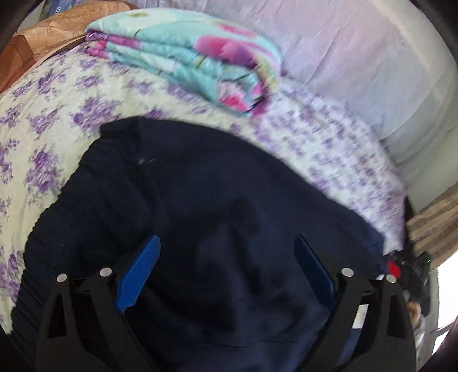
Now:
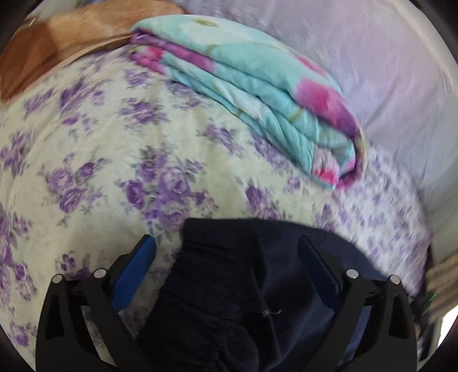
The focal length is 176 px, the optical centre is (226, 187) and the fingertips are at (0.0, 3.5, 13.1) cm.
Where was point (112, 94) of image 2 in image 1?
[71, 75]
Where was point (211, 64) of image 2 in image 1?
[138, 43]
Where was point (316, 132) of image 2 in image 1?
[218, 70]
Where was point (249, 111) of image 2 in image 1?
[165, 68]
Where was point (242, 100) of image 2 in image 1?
[160, 62]
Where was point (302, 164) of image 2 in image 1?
[210, 97]
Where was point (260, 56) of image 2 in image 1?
[173, 29]
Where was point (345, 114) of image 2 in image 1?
[242, 52]
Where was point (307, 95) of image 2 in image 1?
[204, 45]
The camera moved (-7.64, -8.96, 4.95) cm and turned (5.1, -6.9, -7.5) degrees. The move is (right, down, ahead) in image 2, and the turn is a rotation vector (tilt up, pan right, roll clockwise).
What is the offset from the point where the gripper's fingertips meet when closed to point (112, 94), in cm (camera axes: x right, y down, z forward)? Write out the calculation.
Same point in image 1: (71, 75)
Lens distortion: too large to triangulate
Estimated depth ≈ 14.2 cm
Right of the camera ≈ -12.5 cm
Down from the camera ≈ -10.3 cm
From the fingertips = (right, down, depth) − fingertips = (-12.5, -10.3, 14.2) − (0.0, 3.5, 13.1) = (-12.5, -13.8, 1.1) cm
Is that point where the fingertips would close? no
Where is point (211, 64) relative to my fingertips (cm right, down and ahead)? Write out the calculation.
Same point in image 1: (138, 43)
Lens distortion: too large to triangulate
Estimated depth ≈ 19.0 cm
Right of the camera ≈ -2.0 cm
Down from the camera ≈ -16.3 cm
From the fingertips = (right, down, depth) − fingertips = (-2.0, -16.3, 19.0) − (0.0, 3.5, 13.1) = (-2.0, -19.8, 5.9) cm
Is that point where the fingertips would close? no
